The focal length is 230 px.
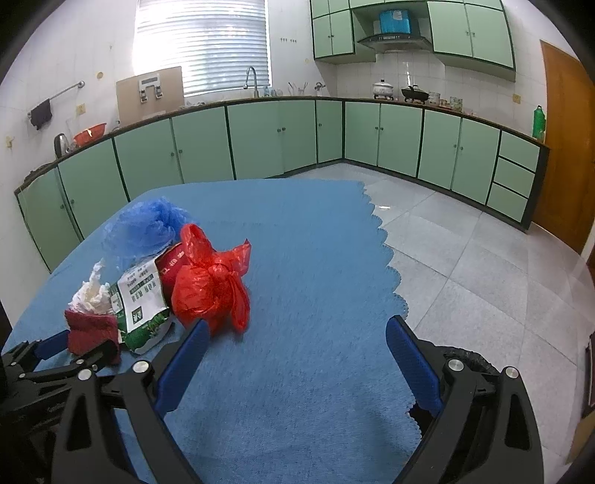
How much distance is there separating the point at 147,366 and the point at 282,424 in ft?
0.293

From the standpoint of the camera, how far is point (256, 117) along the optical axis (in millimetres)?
1548

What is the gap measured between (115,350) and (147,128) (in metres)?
1.556

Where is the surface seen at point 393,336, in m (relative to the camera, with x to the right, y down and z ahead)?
(0.047, 0.041, 0.102)

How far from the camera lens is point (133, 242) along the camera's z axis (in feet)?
0.571

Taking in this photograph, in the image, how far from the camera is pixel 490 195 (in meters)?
1.301

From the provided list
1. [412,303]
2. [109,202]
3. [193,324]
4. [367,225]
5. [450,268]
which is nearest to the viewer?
[193,324]

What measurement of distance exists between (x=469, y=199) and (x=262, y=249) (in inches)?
77.46

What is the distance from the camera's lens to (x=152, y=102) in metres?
1.136

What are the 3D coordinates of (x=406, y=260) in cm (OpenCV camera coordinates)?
(50.4, 3.1, 98.6)

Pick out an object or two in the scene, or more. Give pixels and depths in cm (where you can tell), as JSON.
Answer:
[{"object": "red bag", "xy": [212, 287], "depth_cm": 14.7}, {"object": "black-lined trash bin", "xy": [472, 361], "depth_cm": 28.8}, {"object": "wooden door", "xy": [565, 149]}]

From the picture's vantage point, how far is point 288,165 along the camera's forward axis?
77.87 inches

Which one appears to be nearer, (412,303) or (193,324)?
(193,324)

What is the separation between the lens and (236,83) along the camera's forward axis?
1.702 metres

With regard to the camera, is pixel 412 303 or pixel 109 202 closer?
pixel 412 303

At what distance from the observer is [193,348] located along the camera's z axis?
0.089m

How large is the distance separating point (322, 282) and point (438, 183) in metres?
1.998

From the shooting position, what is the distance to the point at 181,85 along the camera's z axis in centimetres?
121.1
